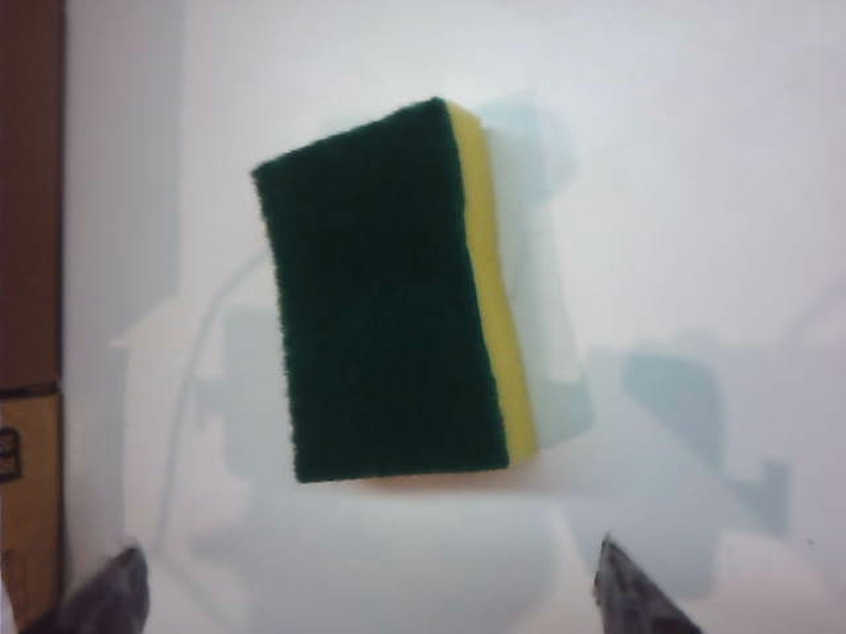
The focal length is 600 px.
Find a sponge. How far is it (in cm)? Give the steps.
Position in the image: (406, 383)
Edges: (367, 124), (418, 473)
Apparent size = √((418 - 367)² + (473 - 124)²) = 353 px
Actual size ≈ 10.4 cm
Depth = focal length × actual size / apparent size = 600 × 10.4 / 353 = 17.7 cm
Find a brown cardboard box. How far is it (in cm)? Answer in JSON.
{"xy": [31, 488], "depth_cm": 27.0}
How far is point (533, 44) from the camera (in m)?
0.19
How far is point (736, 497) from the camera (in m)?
0.16
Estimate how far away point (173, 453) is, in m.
0.26
